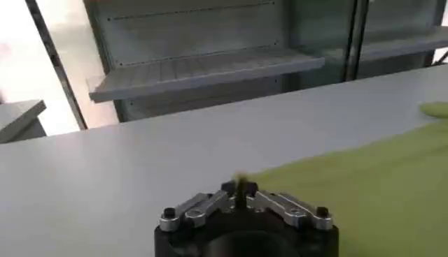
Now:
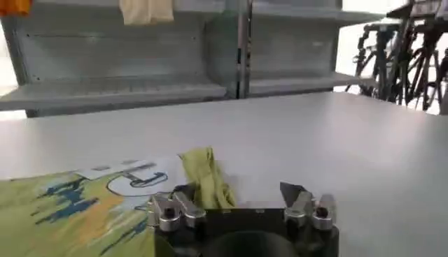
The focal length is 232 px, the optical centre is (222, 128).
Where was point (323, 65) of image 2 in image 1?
[425, 19]
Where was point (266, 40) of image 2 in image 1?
out of view
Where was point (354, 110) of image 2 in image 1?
out of view
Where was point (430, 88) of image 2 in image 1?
out of view
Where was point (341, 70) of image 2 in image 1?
out of view
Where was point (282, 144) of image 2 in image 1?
out of view
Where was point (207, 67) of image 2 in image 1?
[291, 35]
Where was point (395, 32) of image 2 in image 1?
out of view
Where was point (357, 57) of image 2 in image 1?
out of view
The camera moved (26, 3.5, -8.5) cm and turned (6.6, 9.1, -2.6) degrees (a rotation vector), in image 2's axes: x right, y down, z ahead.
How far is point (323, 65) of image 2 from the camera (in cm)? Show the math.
Match in image 1: (425, 19)
Lens distortion: small
Corrected for the turn = (425, 19) rotated by (-6.6, -9.1, 2.6) degrees = (364, 67)
Disparity in x = 364 - 323 = 41 px
Pixels from centre = 364 - 222 = 142 px
Depth = (focal length × move right - pixels from centre × move ahead) / disparity = (232 × 26 - 142 × (-8.5)) / 41 = (6032 - (-1207)) / 41 = 7239 / 41 = 176.6 cm
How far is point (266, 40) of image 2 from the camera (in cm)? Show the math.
Match in image 1: out of view, so can't triangulate
Depth ≈ 151.3 cm
